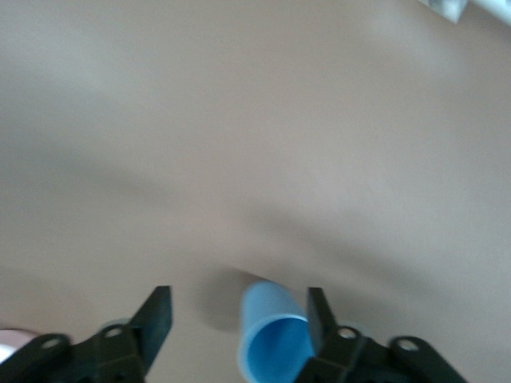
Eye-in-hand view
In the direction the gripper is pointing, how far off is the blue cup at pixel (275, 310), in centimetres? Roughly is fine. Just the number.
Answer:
12
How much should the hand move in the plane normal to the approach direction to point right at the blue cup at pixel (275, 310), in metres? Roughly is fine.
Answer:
right 0.03 / down 0.06
